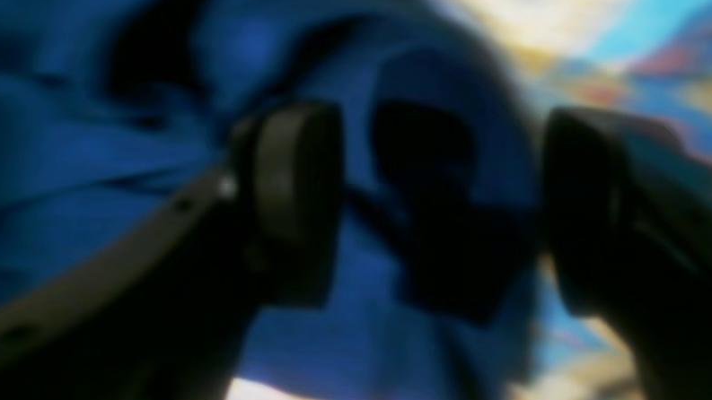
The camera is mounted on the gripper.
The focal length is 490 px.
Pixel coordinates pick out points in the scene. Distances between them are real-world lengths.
1. How long would a straight line from the point at (x=382, y=79) to the point at (x=593, y=16) be?
1.9 inches
2. How far does the point at (x=593, y=16) lie from the point of view of this shot?
3.9 inches
3. Depth comparison between the point at (x=382, y=79) and the point at (x=142, y=99): which is farther?
The point at (x=142, y=99)
4. Tell me if the point at (x=629, y=121) is farther away than the point at (x=498, y=376).
No
5. Estimate depth: the point at (x=434, y=60).
4.1 inches
6. What's the as-the-crow-flies distance from the point at (x=142, y=99) to the point at (x=498, y=376)?
4.9 inches
